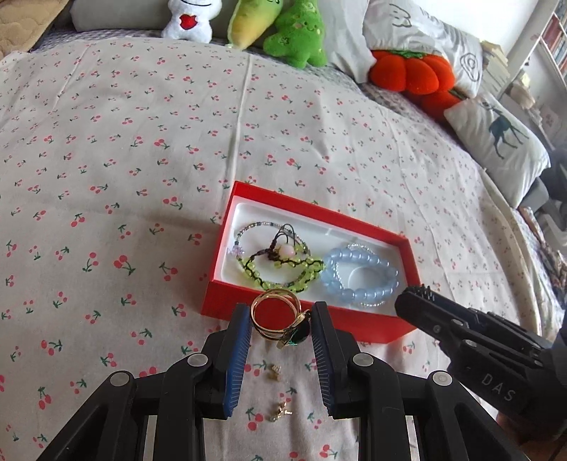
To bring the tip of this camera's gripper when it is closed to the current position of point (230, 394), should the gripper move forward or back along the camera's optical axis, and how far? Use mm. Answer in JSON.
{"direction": "back", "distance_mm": 63}

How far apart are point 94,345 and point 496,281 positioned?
56.5 centimetres

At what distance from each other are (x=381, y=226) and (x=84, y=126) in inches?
16.17

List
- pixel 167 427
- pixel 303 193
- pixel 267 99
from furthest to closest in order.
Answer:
pixel 267 99, pixel 303 193, pixel 167 427

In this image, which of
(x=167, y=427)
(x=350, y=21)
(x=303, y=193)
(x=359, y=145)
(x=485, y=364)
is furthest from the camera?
(x=350, y=21)

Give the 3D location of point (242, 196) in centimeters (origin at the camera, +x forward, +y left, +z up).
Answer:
(21.2, 3.4, 3.4)

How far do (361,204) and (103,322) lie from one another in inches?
12.18

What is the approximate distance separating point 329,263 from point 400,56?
854 mm

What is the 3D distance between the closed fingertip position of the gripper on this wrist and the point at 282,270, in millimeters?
62

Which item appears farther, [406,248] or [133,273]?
[406,248]

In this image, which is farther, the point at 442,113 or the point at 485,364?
the point at 442,113

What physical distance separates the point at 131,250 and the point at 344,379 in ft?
0.608

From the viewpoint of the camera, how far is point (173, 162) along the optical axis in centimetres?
25.1

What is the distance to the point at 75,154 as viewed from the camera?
20.9 cm

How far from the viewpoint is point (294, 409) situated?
0.168 meters

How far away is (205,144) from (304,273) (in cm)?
19.7

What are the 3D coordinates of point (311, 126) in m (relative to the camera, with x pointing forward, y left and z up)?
(0.372, -0.043, 0.173)

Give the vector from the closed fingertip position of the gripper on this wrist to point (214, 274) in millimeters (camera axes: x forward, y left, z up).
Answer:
(22, 42, 13)

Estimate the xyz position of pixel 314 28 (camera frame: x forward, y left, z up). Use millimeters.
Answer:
(466, -75, 502)

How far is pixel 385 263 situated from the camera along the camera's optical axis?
0.753ft

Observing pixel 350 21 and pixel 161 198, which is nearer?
pixel 161 198

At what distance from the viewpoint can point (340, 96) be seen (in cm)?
43.5

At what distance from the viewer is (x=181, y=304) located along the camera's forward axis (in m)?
0.181

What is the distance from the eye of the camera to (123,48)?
0.948ft

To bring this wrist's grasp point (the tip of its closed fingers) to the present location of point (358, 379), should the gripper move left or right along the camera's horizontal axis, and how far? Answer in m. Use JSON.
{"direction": "right", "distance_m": 0.024}

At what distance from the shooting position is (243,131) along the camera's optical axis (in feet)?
1.062

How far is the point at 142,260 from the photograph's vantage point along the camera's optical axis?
0.605ft
